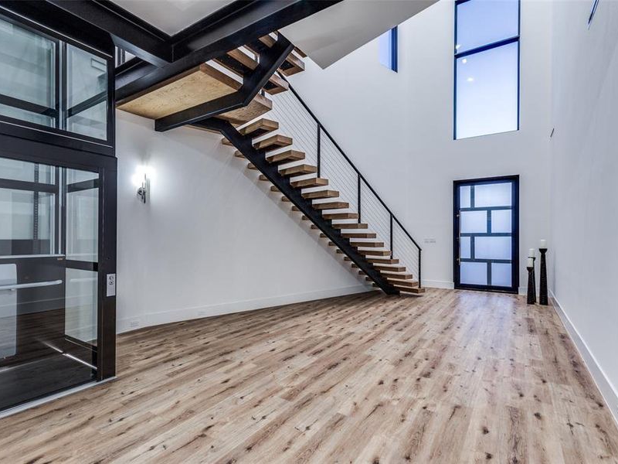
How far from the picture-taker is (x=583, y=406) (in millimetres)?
2487

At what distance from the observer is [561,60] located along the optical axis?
5.53 meters

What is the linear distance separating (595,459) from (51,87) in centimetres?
421

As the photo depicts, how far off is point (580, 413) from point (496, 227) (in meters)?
5.82

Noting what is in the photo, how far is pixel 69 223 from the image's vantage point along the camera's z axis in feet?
8.94

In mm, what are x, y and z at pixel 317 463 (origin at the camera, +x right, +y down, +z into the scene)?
(44, 1202, 1790)

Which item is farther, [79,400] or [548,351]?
[548,351]

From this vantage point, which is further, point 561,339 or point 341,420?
point 561,339

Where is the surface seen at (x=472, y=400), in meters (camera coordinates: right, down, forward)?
(1.18, 1.22, 2.54)

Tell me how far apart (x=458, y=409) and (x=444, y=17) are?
8.83 meters

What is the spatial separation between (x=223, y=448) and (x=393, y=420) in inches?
42.4

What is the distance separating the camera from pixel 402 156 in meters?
8.59

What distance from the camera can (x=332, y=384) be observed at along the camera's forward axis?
276 centimetres

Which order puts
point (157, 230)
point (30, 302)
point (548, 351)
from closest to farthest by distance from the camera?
point (30, 302) < point (548, 351) < point (157, 230)

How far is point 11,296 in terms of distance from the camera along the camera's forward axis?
2.55 metres

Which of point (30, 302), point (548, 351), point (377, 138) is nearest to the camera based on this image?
point (30, 302)

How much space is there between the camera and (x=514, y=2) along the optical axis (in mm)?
7559

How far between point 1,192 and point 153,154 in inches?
84.0

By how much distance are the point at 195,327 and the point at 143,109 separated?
8.95 feet

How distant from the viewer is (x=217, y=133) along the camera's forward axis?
5020mm

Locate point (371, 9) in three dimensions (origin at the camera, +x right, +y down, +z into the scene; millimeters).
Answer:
(418, -1484, 2318)

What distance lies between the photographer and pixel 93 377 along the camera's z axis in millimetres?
2679

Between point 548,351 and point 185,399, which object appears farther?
point 548,351
